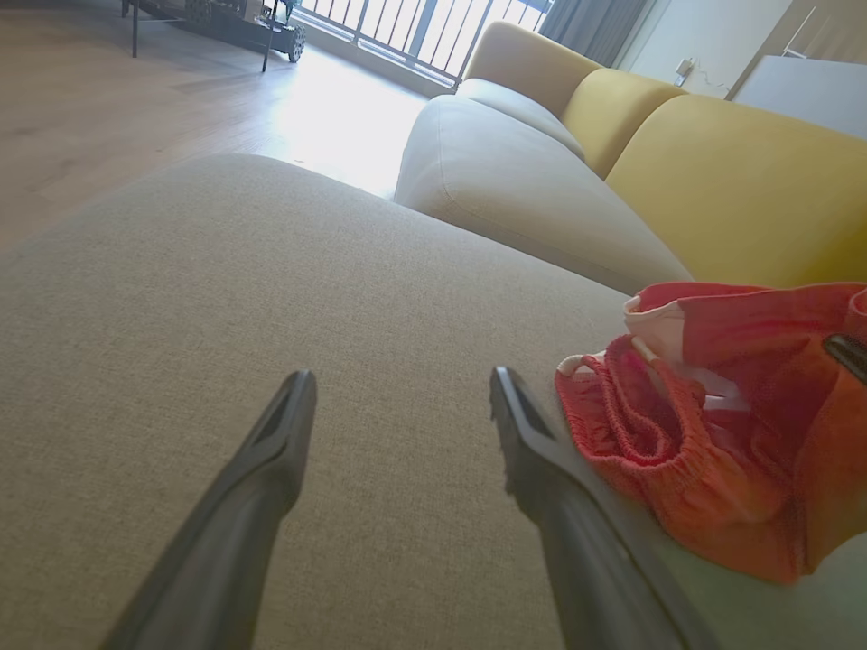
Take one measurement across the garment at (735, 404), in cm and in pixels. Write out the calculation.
Real size ≈ 14.9 cm
Edges: (713, 561), (752, 286)
Size in pixels = √((752 - 713)² + (561 - 286)²) = 278 px
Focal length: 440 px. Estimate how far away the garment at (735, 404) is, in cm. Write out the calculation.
Distance = focal length × real size / size in pixels = 440 × 14.9 / 278 = 23.6 cm
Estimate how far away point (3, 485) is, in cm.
15.7
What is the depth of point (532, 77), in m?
2.59
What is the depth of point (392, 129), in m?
2.33
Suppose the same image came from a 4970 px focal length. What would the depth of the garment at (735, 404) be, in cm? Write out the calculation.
Distance = focal length × real size / size in pixels = 4970 × 14.9 / 278 = 266.4 cm
